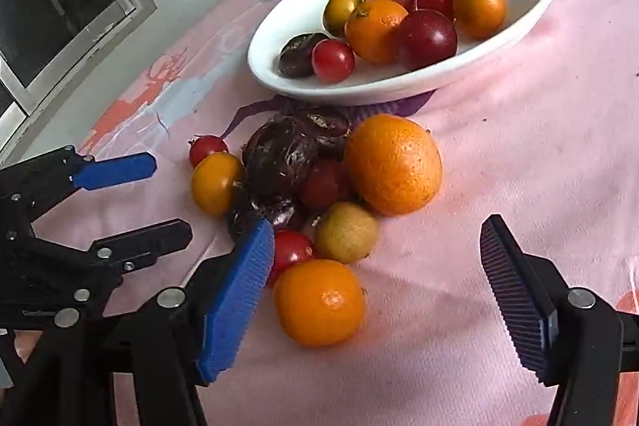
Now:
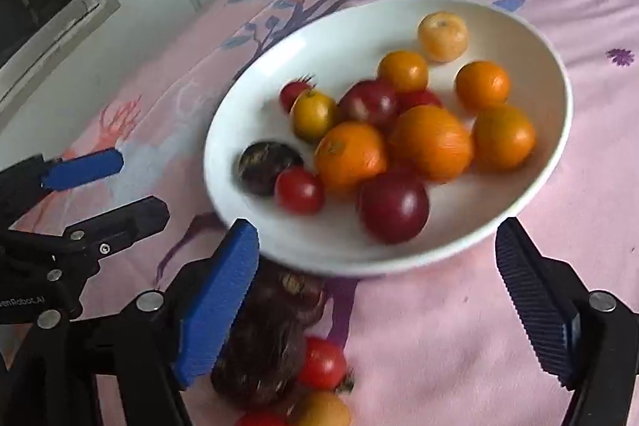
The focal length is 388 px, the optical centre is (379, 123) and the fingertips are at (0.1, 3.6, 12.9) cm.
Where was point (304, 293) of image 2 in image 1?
[332, 127]
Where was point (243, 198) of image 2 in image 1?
[283, 79]
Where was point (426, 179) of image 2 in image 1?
[448, 16]
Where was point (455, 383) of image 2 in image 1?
[482, 189]
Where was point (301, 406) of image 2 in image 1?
[325, 214]
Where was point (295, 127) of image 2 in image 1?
[327, 24]
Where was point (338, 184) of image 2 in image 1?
[368, 38]
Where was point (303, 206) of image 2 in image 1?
[337, 69]
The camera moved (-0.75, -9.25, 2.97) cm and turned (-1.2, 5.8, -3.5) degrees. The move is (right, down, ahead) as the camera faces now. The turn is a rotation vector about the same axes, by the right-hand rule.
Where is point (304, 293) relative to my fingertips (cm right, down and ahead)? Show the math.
In image 1: (332, 127)
Lens distortion: too large to triangulate
Depth ~ 18.3 cm
Right of the camera ~ -3.9 cm
Down from the camera ~ 8.7 cm
From the fingertips = (right, down, depth) - fingertips = (-3.9, 8.7, 18.3) - (0.1, 3.6, 12.9) = (-4.0, 5.1, 5.4) cm
If I closed now, would that point be between the fingertips? no
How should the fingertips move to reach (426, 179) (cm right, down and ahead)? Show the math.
In image 1: (448, 16)
Lens distortion: small
Corrected for the turn = (448, 16) rotated by (1.2, -5.8, 3.5) degrees = (415, 12)
Parallax in y = 12 - 179 = -167 px
Pixels from centre = 12 - 123 = -111 px
Depth = (focal length * move down - pixels from centre * move ahead) / parallax = (388 * (-9.25) - (-111) * 2.97) / (-167) = (-3589 - (-329.67)) / (-167) = -3259.33 / (-167) = 19.5 cm
Right of the camera = (x - centre x) * depth / focal length = (426 - 379) * 19.5 / 388 = 2.4 cm
Down from the camera = (y - centre y) * depth / focal length = (179 - 123) * 19.5 / 388 = 2.8 cm
From the fingertips = (right, down, depth) - fingertips = (2.4, 2.8, 19.5) - (0.1, 3.6, 12.9) = (2.3, -0.8, 6.6) cm
If I closed now, would that point be between the fingertips? no
